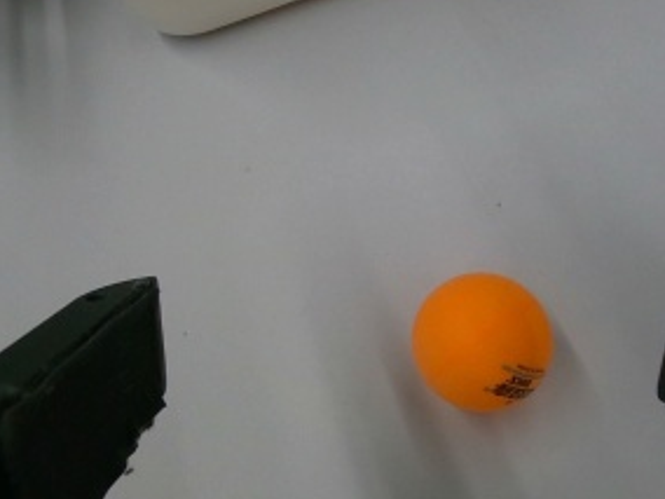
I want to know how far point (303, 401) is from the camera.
0.173 m.
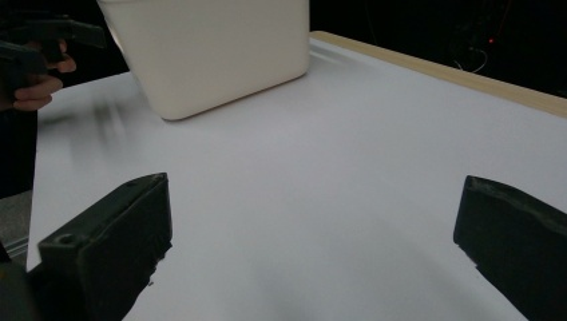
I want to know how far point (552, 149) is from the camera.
0.266 m.
